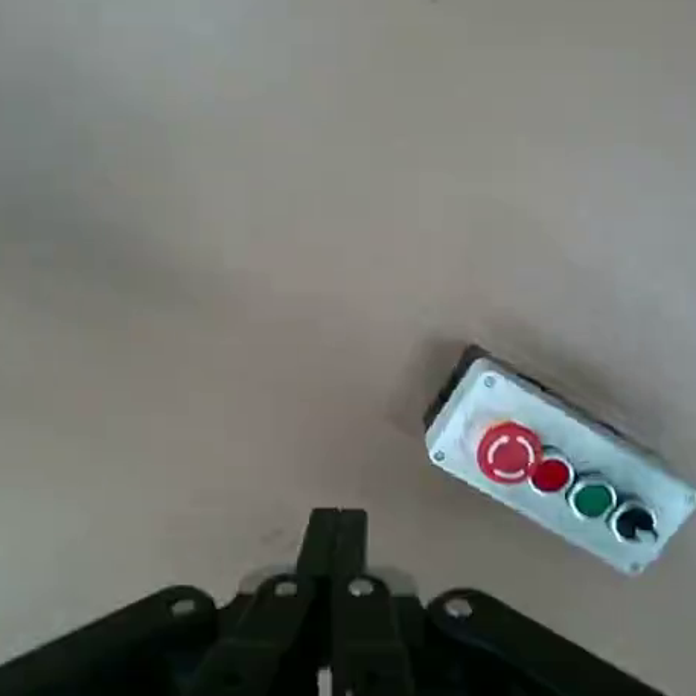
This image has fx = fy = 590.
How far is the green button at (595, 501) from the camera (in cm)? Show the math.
True size ~ 2.6 cm
Edges: (571, 501), (612, 501)
Size in pixels = 612 - 571 = 41 px
Distance from the camera = focal length * true size / size in pixels = 590 * 2.6 / 41 = 37.4 cm
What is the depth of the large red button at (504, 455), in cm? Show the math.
True size ~ 3.7 cm
Edges: (488, 477), (527, 428)
Size in pixels = sqrt((527 - 488)**2 + (477 - 428)**2) = 63 px
Distance from the camera = focal length * true size / size in pixels = 590 * 3.7 / 63 = 34.7 cm
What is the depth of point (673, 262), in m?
0.405
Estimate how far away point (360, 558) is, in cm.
12.9
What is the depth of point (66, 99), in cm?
38.3
